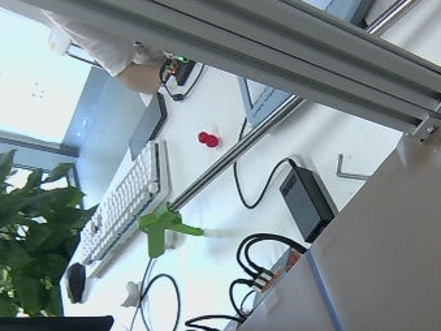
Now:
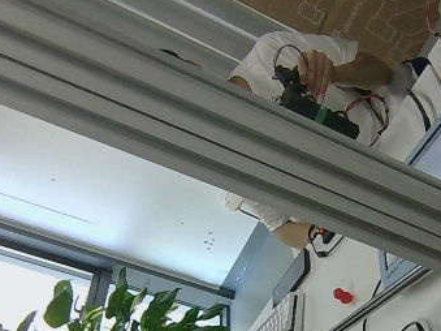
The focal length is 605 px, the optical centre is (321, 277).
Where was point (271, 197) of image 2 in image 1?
[147, 34]
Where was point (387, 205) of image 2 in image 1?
[266, 36]
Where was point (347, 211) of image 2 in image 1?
[228, 46]
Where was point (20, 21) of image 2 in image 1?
out of view
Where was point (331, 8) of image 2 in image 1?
out of view
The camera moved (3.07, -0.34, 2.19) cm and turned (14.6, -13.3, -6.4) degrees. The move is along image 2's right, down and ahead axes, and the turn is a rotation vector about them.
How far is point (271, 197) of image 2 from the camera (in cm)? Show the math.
In image 1: (147, 34)
Lens distortion: small
Corrected for the turn = (147, 34) rotated by (-14.6, 13.3, 6.4) degrees = (316, 196)
Disparity in x = 316 - 271 = 45 px
Pixels from centre = 316 - 321 = -5 px
Depth = (focal length · move right - pixels from centre · move ahead) / disparity = (605 · 3.07 - (-5) · 2.19) / 45 = (1857.35 - (-10.95)) / 45 = 1868.3 / 45 = 41.5 cm
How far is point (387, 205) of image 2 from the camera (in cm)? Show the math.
In image 1: (266, 36)
Lens distortion: small
Corrected for the turn = (266, 36) rotated by (-14.6, 13.3, 6.4) degrees = (424, 204)
Disparity in x = 424 - 387 = 37 px
Pixels from centre = 424 - 321 = 103 px
Depth = (focal length · move right - pixels from centre · move ahead) / disparity = (605 · 3.07 - 103 · 2.19) / 37 = (1857.35 - 225.57) / 37 = 1631.78 / 37 = 44.1 cm
